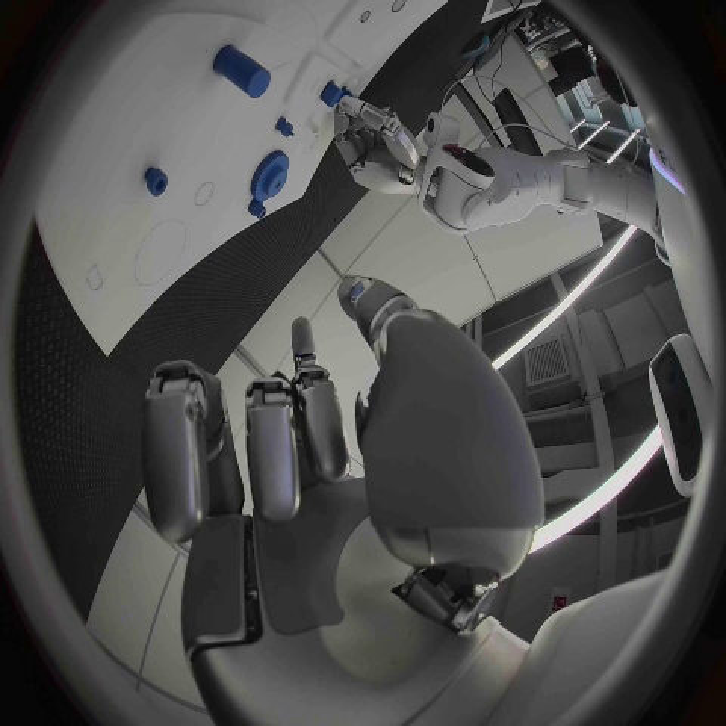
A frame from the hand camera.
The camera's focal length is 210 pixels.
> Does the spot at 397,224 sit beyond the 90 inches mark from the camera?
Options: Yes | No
No
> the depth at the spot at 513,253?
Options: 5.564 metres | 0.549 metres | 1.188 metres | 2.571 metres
1.188 metres
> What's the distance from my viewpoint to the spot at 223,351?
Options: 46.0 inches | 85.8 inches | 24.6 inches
24.6 inches
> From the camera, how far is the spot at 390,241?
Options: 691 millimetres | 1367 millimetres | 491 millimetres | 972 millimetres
1367 millimetres
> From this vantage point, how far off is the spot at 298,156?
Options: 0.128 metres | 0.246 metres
0.246 metres
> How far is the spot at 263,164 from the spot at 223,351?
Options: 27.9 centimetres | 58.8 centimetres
58.8 centimetres
